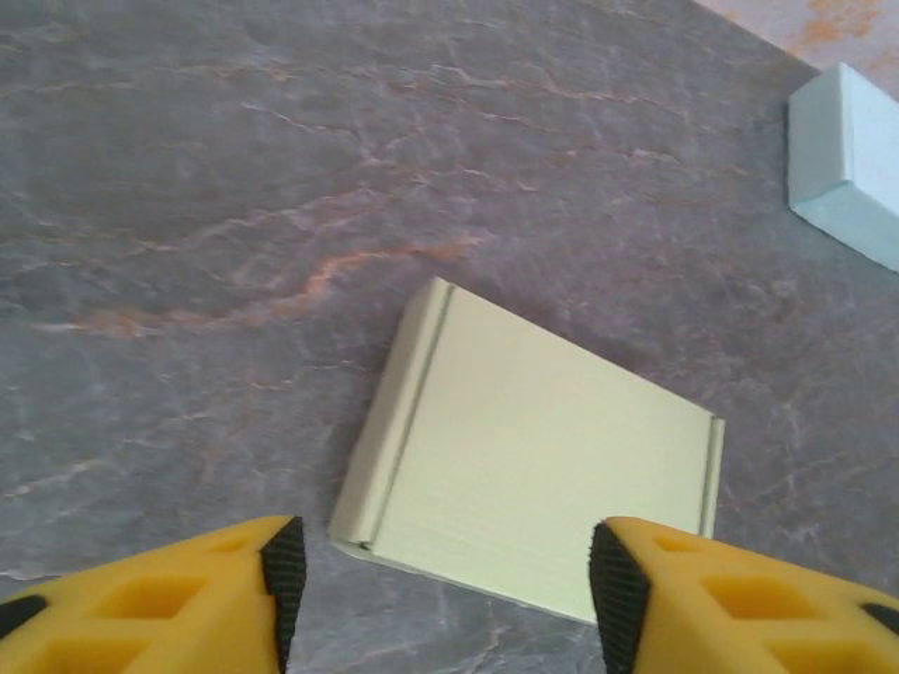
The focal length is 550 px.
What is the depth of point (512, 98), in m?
0.305
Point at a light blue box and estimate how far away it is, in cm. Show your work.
Pixel: (850, 162)
Opposite edges: (842, 63), (842, 242)
Span in the image = 242 - 63 = 179 px
Real span: about 12.5 cm
Distance = focal length * real span / span in the image = 550 * 12.5 / 179 = 38.4 cm
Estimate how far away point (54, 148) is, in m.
0.202
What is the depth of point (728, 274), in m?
0.347
